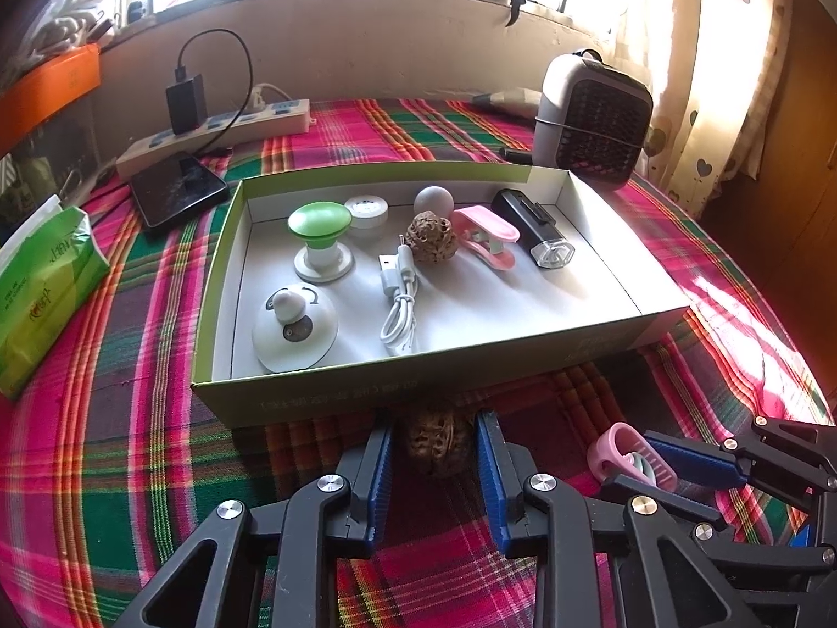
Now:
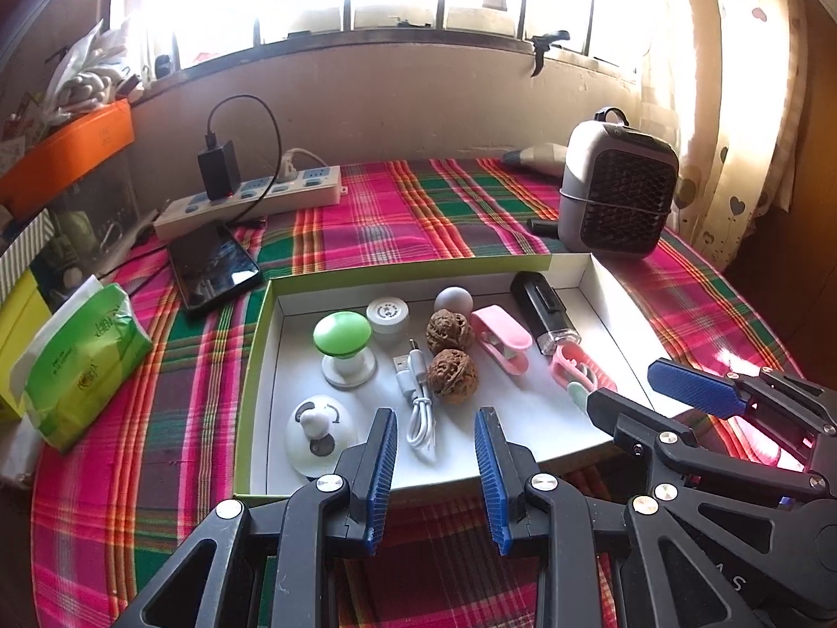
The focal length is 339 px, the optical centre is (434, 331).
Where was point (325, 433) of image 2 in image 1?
[302, 315]
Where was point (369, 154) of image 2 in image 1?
[337, 93]
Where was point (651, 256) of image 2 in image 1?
[622, 190]
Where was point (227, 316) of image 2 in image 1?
[190, 230]
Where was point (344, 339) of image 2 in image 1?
[322, 222]
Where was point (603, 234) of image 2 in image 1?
[578, 160]
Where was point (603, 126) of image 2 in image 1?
[581, 60]
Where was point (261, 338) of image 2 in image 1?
[230, 232]
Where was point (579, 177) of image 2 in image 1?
[556, 103]
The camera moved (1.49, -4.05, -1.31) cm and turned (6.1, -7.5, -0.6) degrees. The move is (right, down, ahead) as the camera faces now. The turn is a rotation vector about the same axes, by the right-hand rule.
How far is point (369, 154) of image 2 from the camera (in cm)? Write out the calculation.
Match in image 1: (337, 93)
Lens distortion: too large to triangulate
Depth: about 48.3 cm
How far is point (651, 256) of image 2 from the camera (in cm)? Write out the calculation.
Match in image 1: (622, 190)
Lens distortion: too large to triangulate
Depth: about 32.5 cm
